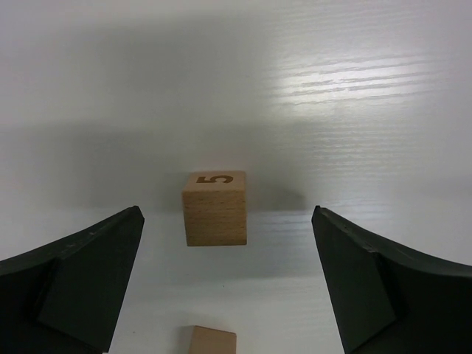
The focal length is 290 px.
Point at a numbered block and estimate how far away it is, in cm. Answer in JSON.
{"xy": [214, 209], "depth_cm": 13.6}
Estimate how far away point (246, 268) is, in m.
0.18
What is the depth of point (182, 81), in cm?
14.4
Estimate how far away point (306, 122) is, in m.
0.15
